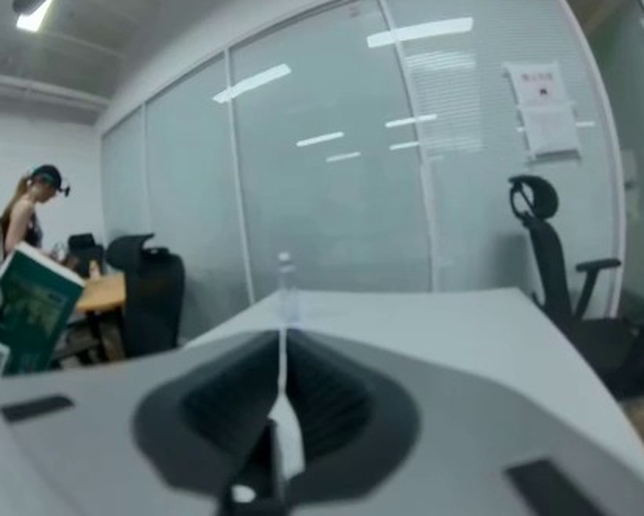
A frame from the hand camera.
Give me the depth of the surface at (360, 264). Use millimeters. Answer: The estimated depth of the surface at (360, 264) from the camera is 1250 mm.
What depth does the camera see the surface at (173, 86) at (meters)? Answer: Measured from the camera, the surface at (173, 86) is 1.385 m away.
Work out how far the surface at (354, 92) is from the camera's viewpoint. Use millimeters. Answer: Measured from the camera, the surface at (354, 92) is 1048 mm away.
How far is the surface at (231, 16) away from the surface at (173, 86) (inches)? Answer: From the surface at (231, 16) to the surface at (173, 86) it is 30.1 in.
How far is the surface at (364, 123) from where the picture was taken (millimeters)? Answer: Relative to the camera, the surface at (364, 123) sits at a depth of 1078 mm.
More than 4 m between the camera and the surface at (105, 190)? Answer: no
